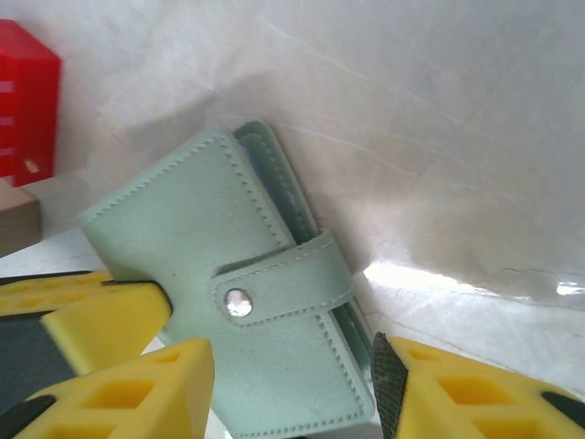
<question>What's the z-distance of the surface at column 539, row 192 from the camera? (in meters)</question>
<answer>roughly 0.088 meters</answer>
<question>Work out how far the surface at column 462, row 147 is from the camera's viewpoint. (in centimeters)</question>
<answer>roughly 9.2 centimeters</answer>
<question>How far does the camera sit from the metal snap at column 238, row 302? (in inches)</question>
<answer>roughly 4.7 inches</answer>
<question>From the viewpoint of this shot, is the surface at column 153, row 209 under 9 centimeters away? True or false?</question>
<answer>false</answer>
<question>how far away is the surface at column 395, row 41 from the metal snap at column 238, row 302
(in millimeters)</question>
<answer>roughly 89 millimeters</answer>
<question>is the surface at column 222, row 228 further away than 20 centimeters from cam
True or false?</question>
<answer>false</answer>
